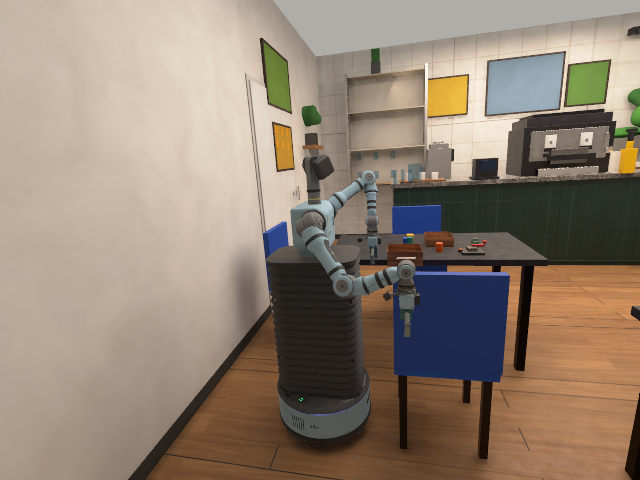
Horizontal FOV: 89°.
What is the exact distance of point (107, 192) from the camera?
135.8cm

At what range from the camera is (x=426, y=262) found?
202.2 centimetres

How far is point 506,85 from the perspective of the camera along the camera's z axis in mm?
4754

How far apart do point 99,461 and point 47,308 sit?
0.677 m

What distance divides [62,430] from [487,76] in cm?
579.8

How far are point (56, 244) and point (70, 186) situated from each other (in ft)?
0.718

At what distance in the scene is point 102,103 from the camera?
1340mm

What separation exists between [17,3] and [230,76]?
1480 mm

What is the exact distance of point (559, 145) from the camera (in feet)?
12.150

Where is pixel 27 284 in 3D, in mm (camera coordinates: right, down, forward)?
(-943, 144, 1056)

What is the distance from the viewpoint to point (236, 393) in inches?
81.61

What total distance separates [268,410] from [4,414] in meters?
1.223

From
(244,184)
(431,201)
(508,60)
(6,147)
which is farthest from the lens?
(508,60)

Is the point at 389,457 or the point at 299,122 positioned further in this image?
the point at 299,122

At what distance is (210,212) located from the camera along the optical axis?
6.970ft

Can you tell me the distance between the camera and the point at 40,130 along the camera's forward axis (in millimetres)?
1102

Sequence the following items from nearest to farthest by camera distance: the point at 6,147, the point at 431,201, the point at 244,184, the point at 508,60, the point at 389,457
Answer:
the point at 6,147, the point at 389,457, the point at 244,184, the point at 431,201, the point at 508,60

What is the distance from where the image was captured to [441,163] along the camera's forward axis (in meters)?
4.187

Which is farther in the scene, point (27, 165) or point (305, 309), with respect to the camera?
point (305, 309)

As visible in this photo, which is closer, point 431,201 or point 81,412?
point 81,412

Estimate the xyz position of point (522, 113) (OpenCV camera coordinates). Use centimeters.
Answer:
(298.0, -186.1, 481.9)

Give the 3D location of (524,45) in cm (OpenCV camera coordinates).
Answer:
(288.1, -274.0, 461.3)

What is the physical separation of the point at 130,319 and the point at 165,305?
232 mm
